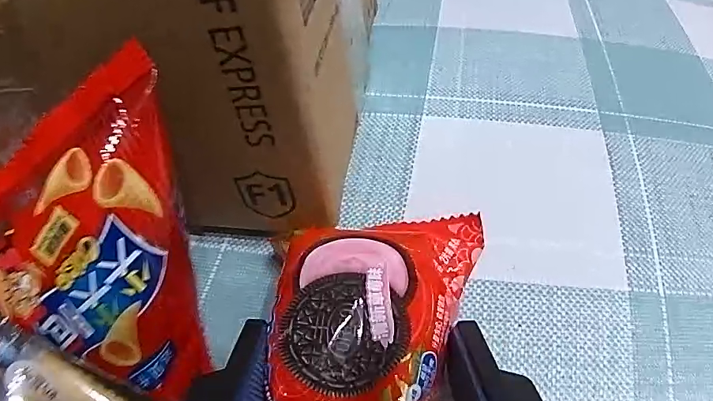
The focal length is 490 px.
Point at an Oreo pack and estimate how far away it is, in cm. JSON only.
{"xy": [367, 339], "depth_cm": 10.8}
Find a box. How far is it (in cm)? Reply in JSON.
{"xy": [148, 23], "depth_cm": 11.1}
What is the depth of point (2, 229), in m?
0.101
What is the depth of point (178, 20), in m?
0.110
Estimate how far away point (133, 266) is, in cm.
11.2
